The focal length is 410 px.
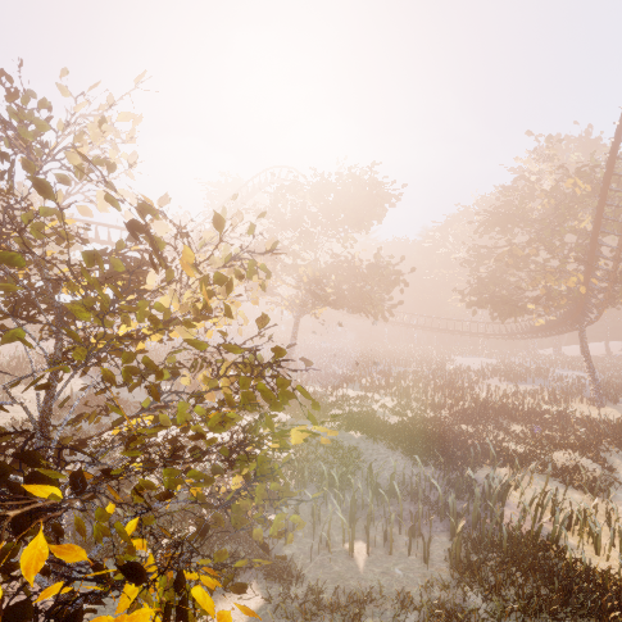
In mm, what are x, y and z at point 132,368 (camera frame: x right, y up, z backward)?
(-1110, -354, -2576)

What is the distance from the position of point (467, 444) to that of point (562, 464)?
377 centimetres

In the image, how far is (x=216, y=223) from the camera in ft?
10.9

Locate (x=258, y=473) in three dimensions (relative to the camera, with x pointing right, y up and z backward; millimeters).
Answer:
(-562, -1740, -4459)

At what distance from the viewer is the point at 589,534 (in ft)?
38.7

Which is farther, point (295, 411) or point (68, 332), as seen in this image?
point (295, 411)

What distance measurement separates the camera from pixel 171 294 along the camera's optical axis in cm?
417

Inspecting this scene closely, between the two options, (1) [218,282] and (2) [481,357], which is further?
(2) [481,357]

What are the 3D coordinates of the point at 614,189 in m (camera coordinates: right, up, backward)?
(17.73, 7.15, -23.65)

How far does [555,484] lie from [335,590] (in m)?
12.8

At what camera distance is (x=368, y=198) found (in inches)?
1014

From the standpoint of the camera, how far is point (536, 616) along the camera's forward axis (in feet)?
24.3

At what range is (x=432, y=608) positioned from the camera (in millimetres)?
7601

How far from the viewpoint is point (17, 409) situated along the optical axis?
19290 mm

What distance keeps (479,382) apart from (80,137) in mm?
36265

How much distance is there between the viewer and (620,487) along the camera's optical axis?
16478mm

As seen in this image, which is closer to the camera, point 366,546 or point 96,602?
point 96,602

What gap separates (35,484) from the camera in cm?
248

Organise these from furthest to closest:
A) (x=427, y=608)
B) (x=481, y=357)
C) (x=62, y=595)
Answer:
(x=481, y=357) → (x=427, y=608) → (x=62, y=595)

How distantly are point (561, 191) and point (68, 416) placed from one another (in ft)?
139

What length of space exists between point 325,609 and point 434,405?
21.6 meters

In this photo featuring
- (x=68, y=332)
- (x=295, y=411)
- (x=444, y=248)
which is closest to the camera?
(x=68, y=332)

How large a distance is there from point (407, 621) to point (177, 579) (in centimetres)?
662
